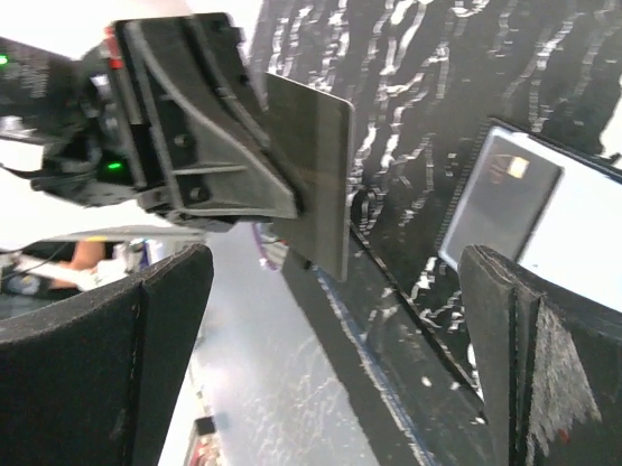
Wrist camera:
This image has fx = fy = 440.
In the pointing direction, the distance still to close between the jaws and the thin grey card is five centimetres.
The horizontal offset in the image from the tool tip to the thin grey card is one centimetre left.
